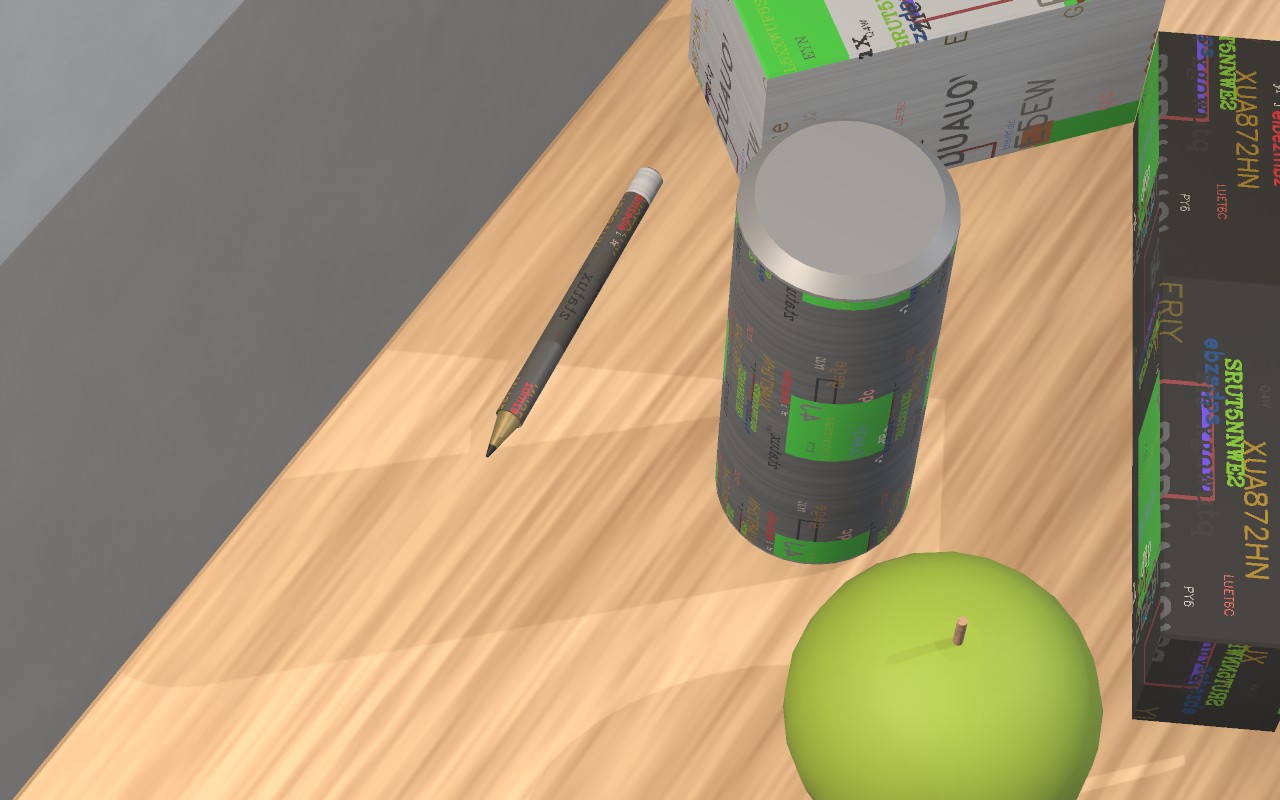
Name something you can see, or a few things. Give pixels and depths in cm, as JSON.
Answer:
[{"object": "box", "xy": [1207, 384], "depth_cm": 77.9}]

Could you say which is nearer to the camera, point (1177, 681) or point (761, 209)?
point (761, 209)

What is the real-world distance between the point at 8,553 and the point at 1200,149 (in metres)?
0.683

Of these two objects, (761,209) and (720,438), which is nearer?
(761,209)

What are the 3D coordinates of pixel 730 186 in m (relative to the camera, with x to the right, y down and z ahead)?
(0.026, -0.062, 0.869)

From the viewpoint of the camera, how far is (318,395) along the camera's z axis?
1.559 meters

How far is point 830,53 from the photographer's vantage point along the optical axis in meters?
0.812

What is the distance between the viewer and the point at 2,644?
136.8cm

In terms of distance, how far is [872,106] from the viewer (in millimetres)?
834

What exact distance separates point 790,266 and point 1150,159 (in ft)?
0.602

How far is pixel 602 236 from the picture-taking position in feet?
2.787

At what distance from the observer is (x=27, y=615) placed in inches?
54.20

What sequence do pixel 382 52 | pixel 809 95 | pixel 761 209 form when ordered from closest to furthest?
pixel 761 209 < pixel 809 95 < pixel 382 52

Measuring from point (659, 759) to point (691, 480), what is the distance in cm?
8.4

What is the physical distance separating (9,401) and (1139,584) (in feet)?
2.037

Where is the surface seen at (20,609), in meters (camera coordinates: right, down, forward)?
(-0.284, 0.096, 1.367)

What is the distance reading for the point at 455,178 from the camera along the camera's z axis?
5.189 ft

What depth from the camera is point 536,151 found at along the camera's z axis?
1.669m
